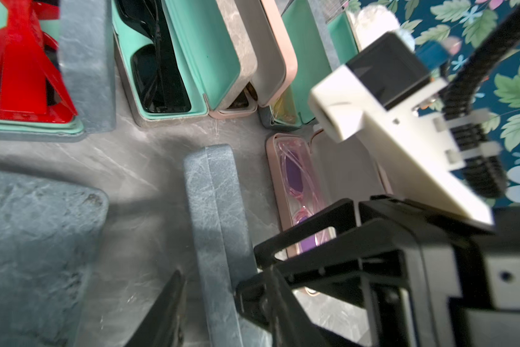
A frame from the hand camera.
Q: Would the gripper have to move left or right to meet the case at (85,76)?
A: left
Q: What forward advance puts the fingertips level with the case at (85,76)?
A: about 30 millimeters
